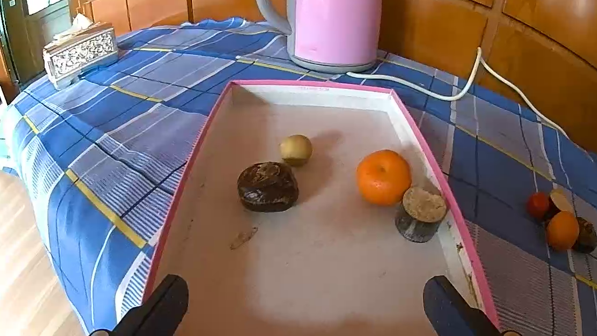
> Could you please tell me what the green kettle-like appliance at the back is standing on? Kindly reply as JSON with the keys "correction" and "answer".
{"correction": "The appliance is pink and grey, not green.", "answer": "It is standing on a checked cloth."}
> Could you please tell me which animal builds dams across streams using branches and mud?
The beaver
> Work out which of the patterned tissue box at [80, 54] and the pink-rimmed tray at [445, 185] is closer to the camera.
the pink-rimmed tray
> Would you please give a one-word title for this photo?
Tabletop
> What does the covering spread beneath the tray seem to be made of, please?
It seems to be made of woven fabric.
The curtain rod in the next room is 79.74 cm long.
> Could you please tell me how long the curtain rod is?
79.74 cm
